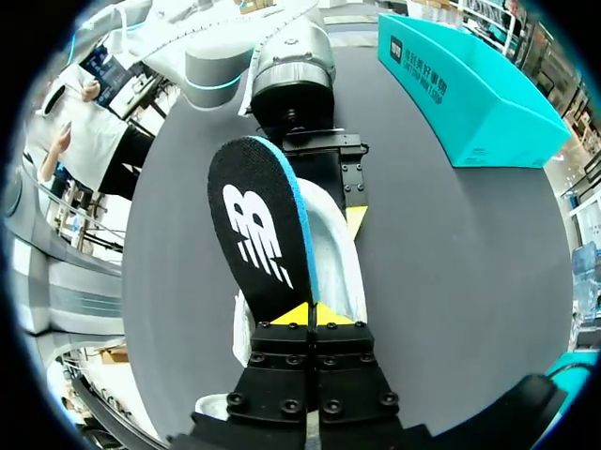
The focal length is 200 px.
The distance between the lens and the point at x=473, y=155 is 18.7 cm.
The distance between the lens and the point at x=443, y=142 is 22.7 cm.
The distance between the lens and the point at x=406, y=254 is 20.4 cm.
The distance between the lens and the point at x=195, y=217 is 26.9 cm.
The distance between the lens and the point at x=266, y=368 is 6.2 cm.
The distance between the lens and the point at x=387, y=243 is 21.1 cm.
